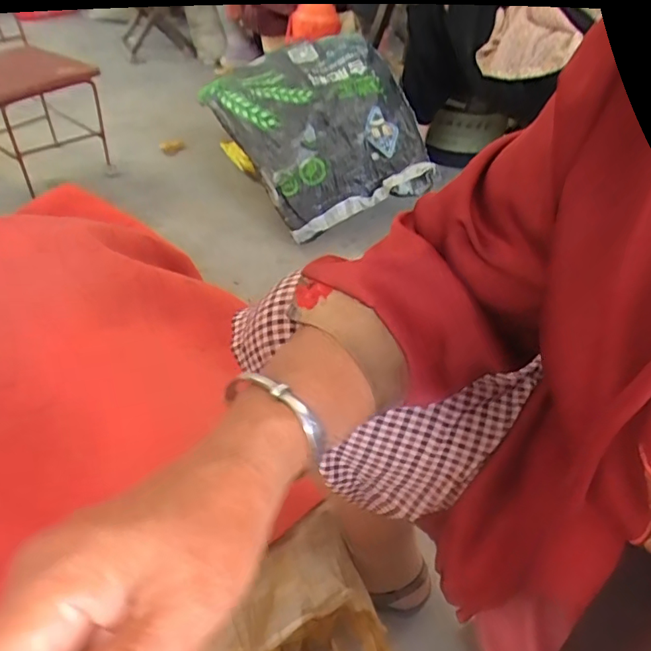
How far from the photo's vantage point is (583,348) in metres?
0.239

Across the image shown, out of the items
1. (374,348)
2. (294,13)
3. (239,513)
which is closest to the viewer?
(239,513)

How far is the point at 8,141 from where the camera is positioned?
1.188 m

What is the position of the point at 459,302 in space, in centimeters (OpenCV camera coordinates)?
(7.6, -1.3, 29.9)

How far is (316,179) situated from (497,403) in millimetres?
977

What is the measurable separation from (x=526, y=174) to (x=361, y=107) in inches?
42.44

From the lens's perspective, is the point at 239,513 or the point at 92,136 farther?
the point at 92,136

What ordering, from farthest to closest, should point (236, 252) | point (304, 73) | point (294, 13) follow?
point (294, 13), point (304, 73), point (236, 252)

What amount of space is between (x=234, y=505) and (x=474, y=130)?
151.2 cm

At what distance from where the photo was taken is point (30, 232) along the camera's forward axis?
699 mm

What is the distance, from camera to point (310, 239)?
4.116ft

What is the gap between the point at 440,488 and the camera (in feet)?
1.237

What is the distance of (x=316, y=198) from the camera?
1.241 meters

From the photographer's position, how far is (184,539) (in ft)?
0.543

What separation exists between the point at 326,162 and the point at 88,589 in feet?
3.907

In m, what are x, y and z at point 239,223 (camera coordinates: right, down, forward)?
(-0.200, -0.237, 1.225)

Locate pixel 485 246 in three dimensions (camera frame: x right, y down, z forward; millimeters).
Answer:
(86, -43, 283)

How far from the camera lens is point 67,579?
0.479 feet

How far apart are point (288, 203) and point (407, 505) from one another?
95.7cm

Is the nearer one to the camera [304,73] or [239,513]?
[239,513]

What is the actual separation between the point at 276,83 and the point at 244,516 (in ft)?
4.321

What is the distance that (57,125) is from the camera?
1399 mm

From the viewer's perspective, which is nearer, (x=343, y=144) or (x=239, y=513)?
(x=239, y=513)
